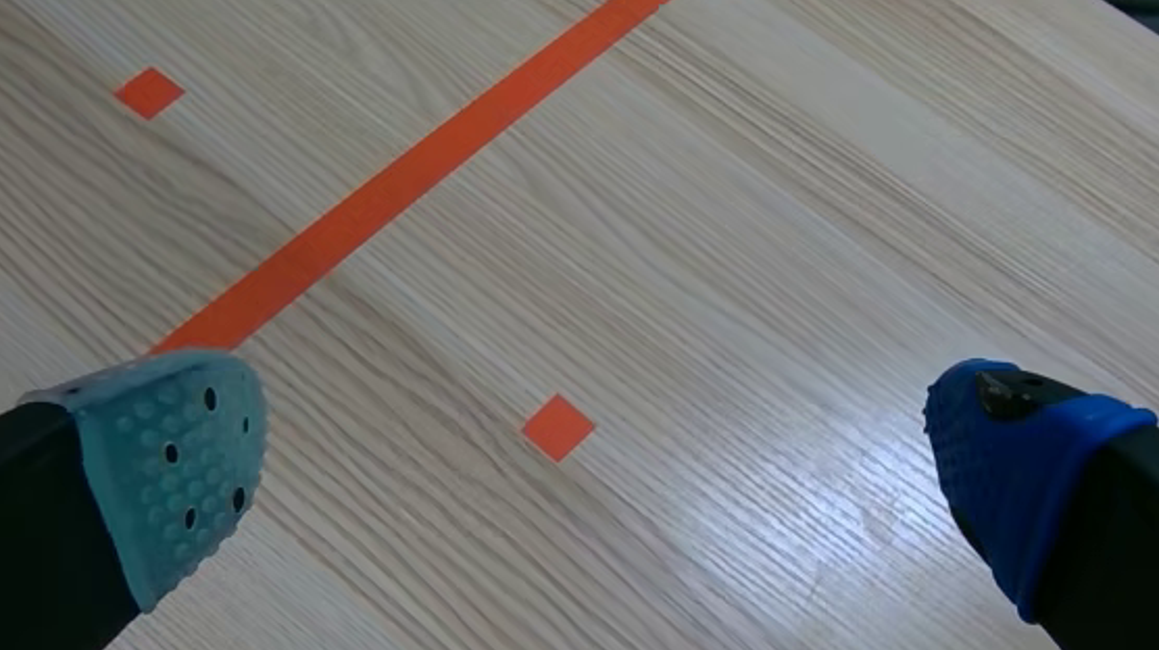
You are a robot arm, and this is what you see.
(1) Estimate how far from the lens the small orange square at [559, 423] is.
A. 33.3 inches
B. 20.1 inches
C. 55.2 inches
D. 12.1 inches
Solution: D
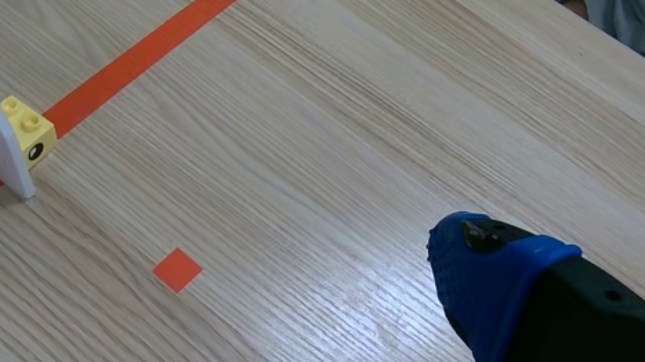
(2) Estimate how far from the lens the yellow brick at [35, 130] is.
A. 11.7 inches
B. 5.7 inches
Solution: A
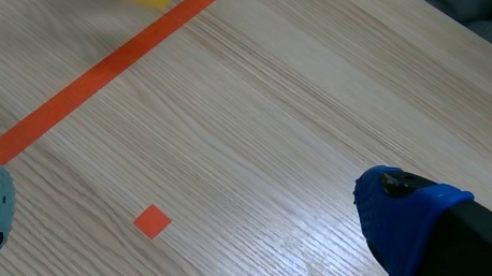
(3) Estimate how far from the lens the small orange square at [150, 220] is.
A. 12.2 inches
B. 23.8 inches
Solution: A
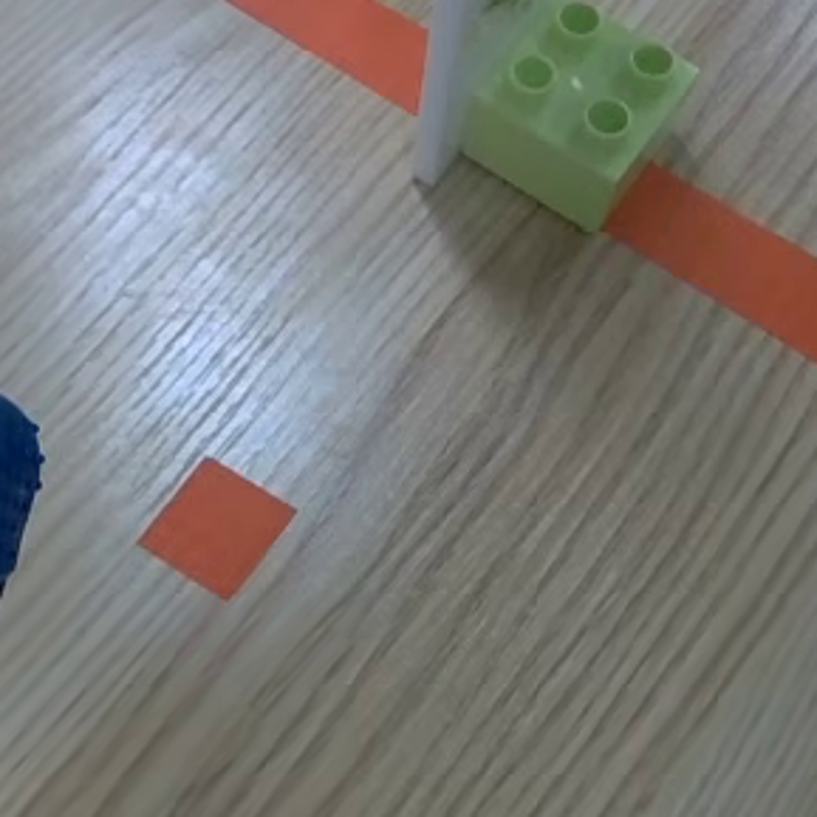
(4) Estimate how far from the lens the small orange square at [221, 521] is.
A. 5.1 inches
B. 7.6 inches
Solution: B
